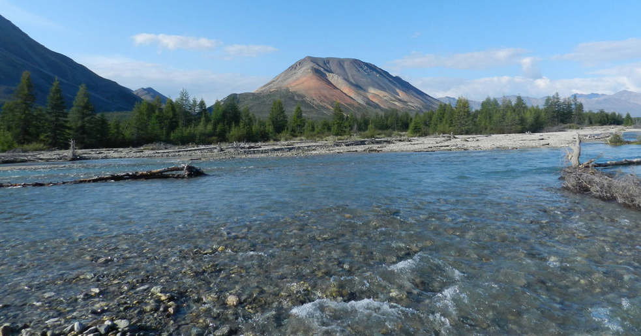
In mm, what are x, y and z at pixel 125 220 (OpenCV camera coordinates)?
(-5666, 1516, 9758)

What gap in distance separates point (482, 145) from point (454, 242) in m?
40.7

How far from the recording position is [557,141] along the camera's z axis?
47625 millimetres

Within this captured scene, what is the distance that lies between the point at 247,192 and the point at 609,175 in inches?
563

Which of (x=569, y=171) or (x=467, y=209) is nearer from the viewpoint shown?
(x=467, y=209)

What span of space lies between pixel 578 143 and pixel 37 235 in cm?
1964

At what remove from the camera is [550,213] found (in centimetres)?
983

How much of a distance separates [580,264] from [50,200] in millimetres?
16611

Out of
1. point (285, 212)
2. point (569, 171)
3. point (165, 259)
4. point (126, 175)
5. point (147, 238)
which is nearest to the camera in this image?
point (165, 259)

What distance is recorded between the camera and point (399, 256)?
6754mm

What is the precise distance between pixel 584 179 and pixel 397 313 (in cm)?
1173

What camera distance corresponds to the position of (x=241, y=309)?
4754 millimetres

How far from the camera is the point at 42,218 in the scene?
10.0m

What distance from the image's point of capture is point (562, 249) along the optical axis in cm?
688

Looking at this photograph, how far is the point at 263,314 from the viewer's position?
4.62 m

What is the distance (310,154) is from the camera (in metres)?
36.9

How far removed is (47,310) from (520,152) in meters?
38.5

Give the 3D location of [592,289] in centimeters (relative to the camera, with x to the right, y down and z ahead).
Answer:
(425, 190, 525)

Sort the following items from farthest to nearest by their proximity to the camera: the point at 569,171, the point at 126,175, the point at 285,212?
the point at 126,175 → the point at 569,171 → the point at 285,212

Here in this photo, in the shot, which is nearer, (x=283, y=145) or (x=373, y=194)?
(x=373, y=194)

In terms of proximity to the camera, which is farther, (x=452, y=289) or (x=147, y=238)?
(x=147, y=238)

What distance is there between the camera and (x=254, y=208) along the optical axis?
36.7 ft

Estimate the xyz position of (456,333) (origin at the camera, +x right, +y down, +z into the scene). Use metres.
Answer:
(1.70, 2.06, 4.20)
